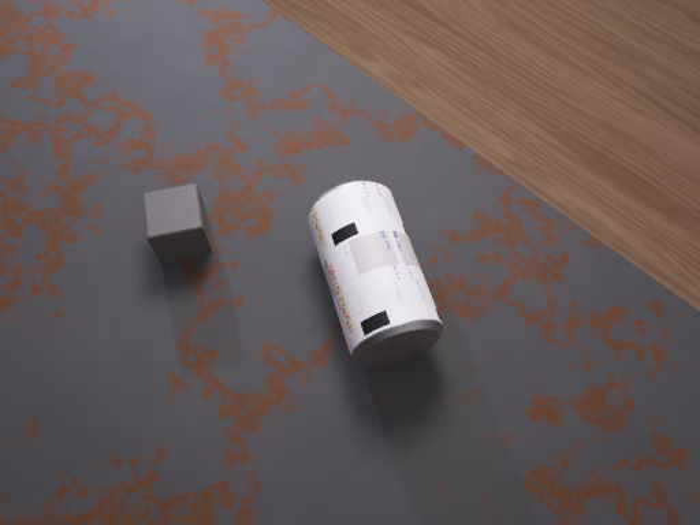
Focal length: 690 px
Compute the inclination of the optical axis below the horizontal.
62°

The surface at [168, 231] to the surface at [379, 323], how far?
6.9in

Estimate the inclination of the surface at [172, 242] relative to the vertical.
0°

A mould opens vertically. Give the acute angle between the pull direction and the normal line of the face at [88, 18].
0°

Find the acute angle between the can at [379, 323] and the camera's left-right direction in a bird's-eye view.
73°

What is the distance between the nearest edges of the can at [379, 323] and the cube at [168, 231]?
3.0in

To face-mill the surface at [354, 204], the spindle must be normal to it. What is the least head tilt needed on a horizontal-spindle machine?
87°

